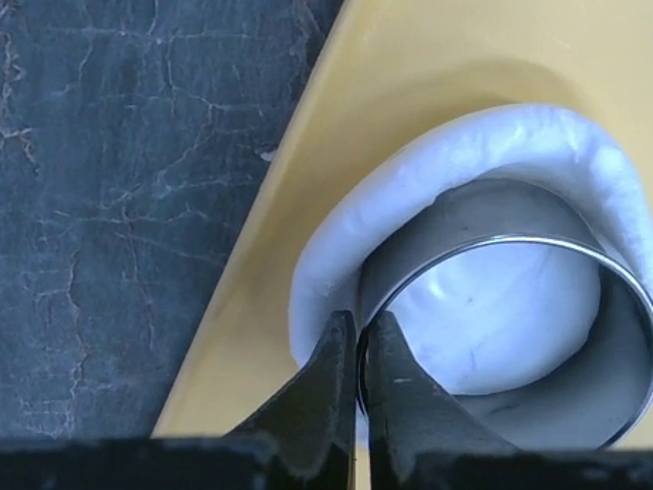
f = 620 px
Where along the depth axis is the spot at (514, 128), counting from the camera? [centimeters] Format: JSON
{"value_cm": 13.0}
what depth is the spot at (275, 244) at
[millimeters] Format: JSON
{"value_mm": 162}
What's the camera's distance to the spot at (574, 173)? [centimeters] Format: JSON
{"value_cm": 13.3}
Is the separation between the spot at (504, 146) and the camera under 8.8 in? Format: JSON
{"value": true}
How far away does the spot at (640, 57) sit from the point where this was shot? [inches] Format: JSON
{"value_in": 5.5}
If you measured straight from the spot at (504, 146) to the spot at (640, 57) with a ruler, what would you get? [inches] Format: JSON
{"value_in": 1.7}
